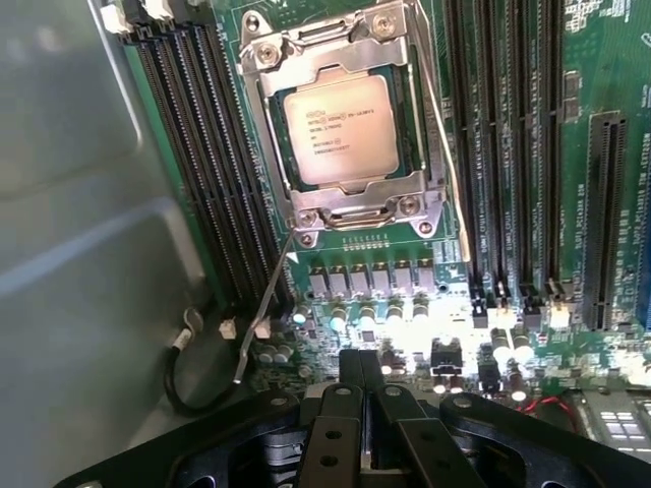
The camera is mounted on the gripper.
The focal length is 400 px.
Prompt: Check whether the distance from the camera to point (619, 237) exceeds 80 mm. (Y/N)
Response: Y.

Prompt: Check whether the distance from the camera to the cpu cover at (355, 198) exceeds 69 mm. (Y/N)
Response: Y.

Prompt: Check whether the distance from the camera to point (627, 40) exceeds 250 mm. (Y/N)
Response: N.

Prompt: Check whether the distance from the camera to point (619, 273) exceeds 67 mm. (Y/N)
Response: Y.

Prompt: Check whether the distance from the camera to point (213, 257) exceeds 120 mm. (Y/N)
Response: Y.

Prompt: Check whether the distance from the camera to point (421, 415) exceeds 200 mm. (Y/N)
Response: N.

